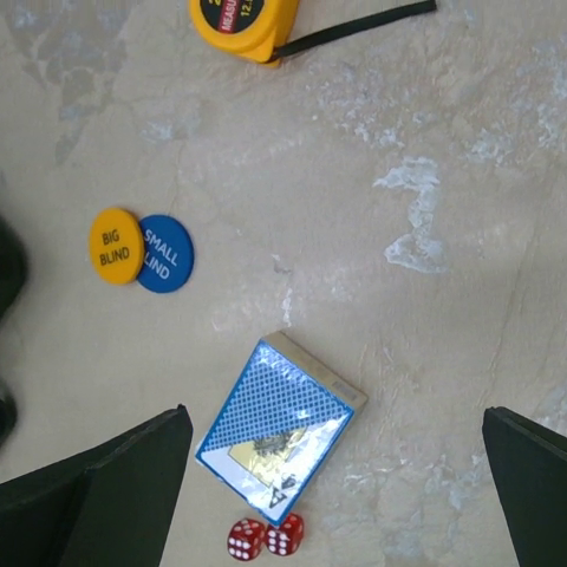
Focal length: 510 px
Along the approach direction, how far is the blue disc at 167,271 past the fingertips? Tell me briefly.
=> Approx. 16.0 centimetres.
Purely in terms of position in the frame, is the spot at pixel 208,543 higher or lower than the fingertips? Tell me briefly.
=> The spot at pixel 208,543 is lower in the frame.
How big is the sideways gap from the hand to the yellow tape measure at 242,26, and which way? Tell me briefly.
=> Should be 4.7 centimetres to the left.
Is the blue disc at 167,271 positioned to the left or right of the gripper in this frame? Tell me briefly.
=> Should be left.
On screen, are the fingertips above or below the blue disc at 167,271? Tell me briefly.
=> The fingertips appear below the blue disc at 167,271 in the shot.
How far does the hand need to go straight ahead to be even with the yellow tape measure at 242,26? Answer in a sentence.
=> I'd say 19.9 centimetres.
